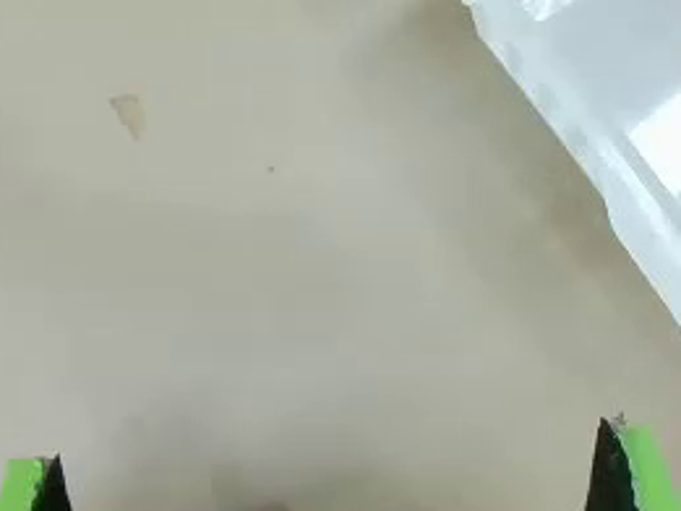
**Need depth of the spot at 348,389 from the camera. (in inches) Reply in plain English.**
Looking through the camera, the spot at 348,389 is about 9.6 inches away.

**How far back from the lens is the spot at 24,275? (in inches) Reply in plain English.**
Measured from the camera, the spot at 24,275 is 10.0 inches away.

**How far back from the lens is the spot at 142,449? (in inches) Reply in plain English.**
The camera sees the spot at 142,449 at a depth of 9.8 inches.

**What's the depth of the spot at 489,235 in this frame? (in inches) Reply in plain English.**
In this image, the depth of the spot at 489,235 is roughly 9.6 inches.

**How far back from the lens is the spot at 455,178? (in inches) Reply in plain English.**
The spot at 455,178 is at a depth of 9.6 inches.

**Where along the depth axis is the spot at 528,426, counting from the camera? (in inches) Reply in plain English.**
The estimated depth of the spot at 528,426 from the camera is 9.4 inches.

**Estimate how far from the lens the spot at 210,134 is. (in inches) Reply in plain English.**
The depth of the spot at 210,134 is 9.9 inches.

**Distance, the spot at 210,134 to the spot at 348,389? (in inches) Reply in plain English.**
The straight-line distance between the spot at 210,134 and the spot at 348,389 is 3.1 inches.

